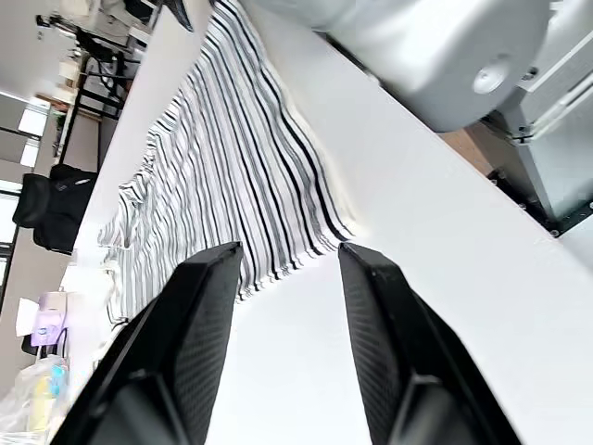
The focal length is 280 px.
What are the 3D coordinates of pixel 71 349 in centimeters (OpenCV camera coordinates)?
(-46.4, 22.6, 57.4)

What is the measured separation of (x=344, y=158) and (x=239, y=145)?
0.121 meters

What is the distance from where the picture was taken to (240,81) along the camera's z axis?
27.3 cm

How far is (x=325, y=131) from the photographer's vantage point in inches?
7.12

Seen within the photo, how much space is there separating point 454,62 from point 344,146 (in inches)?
2.60

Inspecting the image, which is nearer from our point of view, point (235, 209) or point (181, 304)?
point (181, 304)

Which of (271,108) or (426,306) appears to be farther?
(271,108)

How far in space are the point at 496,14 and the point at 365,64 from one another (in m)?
0.068

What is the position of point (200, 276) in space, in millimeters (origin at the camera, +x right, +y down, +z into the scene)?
(-24, 9, 69)

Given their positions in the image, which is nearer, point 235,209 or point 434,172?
point 434,172

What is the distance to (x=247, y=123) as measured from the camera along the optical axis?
9.72 inches

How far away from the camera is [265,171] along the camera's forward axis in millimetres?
213

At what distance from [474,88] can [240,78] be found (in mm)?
208

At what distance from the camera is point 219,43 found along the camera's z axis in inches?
12.74

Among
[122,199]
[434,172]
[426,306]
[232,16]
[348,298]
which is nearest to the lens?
[426,306]

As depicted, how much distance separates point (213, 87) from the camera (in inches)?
12.40

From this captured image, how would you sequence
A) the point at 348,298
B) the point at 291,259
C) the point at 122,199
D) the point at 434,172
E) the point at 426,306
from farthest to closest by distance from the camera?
1. the point at 122,199
2. the point at 291,259
3. the point at 434,172
4. the point at 348,298
5. the point at 426,306

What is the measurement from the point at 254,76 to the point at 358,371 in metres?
0.260

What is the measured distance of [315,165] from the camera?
7.04 inches

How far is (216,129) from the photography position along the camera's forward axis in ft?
0.958

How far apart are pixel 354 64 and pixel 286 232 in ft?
0.380

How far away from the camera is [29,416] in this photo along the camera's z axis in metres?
0.533

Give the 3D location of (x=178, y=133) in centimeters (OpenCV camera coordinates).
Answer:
(-15.8, -13.9, 37.0)
